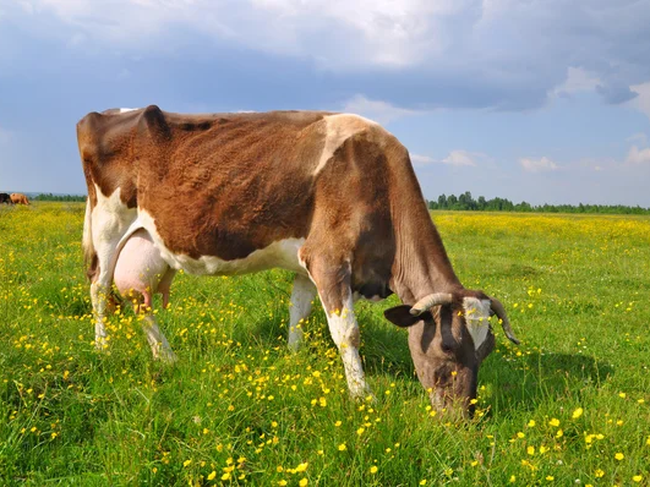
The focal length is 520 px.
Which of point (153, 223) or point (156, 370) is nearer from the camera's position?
point (156, 370)

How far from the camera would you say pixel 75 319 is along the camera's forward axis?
21.4 ft

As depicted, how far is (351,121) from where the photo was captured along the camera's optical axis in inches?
197

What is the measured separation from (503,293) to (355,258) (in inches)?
259

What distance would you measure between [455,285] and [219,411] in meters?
2.20

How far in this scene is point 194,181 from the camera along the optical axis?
527 cm

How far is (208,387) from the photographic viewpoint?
13.1 feet

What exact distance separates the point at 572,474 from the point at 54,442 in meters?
3.53

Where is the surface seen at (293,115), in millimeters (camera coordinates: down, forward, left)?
(-1312, 5309, 325)

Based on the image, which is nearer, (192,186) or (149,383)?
(149,383)

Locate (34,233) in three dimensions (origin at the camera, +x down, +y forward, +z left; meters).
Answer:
(-0.34, 17.36, 9.57)

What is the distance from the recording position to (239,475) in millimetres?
3171

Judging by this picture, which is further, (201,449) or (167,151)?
(167,151)

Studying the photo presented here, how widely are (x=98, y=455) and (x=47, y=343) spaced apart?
1432 millimetres

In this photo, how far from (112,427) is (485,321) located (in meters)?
2.94

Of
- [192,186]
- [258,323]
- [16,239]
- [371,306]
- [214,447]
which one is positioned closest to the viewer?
[214,447]

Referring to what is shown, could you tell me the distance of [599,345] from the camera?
22.1 ft

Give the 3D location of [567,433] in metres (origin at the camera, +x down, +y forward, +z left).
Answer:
(1.42, 3.81, -1.81)

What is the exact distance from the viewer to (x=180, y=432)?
360 cm

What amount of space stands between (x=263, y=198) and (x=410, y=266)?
59.9 inches

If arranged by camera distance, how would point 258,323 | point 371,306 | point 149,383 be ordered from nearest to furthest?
point 149,383, point 258,323, point 371,306

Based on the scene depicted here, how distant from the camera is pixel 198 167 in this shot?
5.30 m

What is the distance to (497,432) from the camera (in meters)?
3.81
